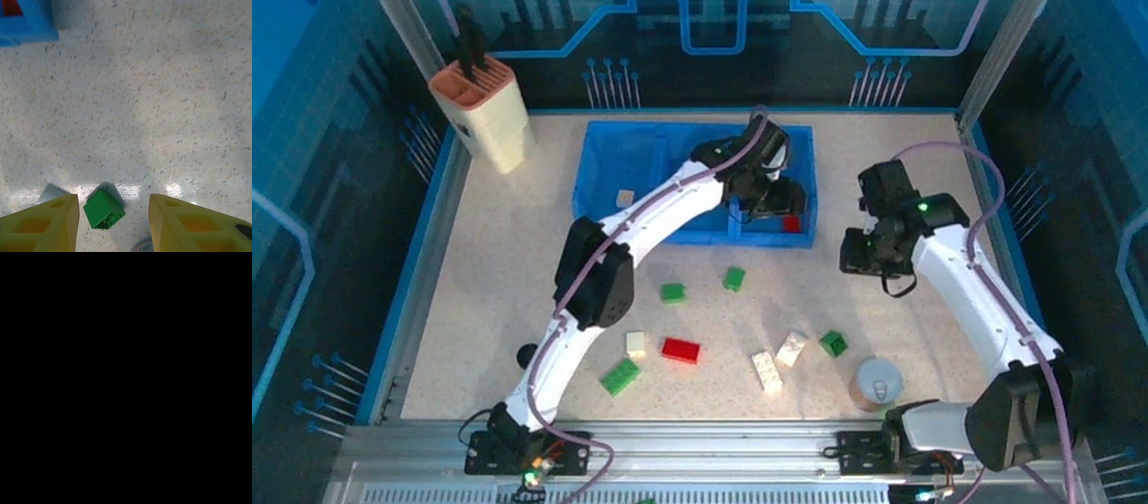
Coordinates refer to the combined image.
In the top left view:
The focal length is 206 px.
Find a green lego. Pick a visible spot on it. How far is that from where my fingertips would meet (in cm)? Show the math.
Where the fingertips would meet: pixel (113, 204), depth ≈ 9.3 cm
Green lego: pixel (103, 209), depth ≈ 22.7 cm
Forward = object depth − fingertip depth = 22.7 − 9.3 = 13.4 cm
Right of the fingertips ≈ -0.9 cm
Down from the fingertips ≈ 5.6 cm
Straight-line distance = √(forward² + right² + down²) = √(13.4² + (-0.9)² + 5.6²) = 14.6 cm
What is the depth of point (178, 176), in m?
0.240
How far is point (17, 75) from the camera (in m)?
0.235
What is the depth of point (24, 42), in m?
0.217
